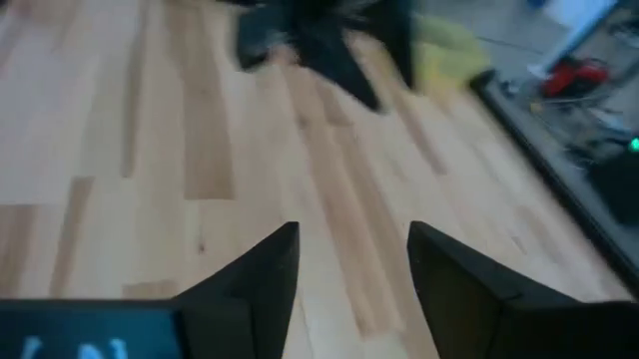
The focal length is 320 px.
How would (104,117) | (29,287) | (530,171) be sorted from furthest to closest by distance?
(530,171) → (104,117) → (29,287)

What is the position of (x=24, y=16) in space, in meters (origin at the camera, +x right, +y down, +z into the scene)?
(-0.359, -0.200, 0.389)

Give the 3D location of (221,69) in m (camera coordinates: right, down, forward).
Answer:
(-0.139, -0.155, 0.444)

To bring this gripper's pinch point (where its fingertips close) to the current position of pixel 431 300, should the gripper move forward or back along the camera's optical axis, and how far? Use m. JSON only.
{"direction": "back", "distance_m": 0.022}

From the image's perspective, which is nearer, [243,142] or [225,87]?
[243,142]

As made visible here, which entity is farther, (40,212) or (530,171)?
(530,171)

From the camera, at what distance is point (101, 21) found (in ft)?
1.405

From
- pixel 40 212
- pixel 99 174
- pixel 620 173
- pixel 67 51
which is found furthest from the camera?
pixel 620 173

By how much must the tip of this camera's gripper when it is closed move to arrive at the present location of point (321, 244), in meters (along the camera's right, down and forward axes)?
(-0.011, 0.042, 0.206)

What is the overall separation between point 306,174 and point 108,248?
199mm

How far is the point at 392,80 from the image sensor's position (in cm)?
57.7

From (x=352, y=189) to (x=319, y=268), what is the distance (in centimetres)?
11.2

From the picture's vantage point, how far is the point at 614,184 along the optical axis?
2324mm

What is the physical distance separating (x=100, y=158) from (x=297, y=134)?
0.685ft

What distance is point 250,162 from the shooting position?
0.355 metres

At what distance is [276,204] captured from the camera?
32.9 cm

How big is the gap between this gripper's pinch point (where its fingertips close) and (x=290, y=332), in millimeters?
180

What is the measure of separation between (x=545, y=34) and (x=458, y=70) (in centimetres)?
452.5

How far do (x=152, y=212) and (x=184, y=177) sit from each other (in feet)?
0.158

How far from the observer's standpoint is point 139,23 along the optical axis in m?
0.451

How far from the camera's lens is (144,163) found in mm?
311

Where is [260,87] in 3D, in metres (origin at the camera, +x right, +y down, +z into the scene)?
(-0.086, -0.130, 0.446)

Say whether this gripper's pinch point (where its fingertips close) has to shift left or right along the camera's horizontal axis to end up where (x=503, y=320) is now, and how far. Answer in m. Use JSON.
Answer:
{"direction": "right", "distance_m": 0.022}

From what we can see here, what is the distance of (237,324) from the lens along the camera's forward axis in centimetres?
5.1

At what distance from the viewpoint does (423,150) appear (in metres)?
0.471

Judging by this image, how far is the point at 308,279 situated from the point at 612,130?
11.754ft

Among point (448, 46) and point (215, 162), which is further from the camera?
point (448, 46)
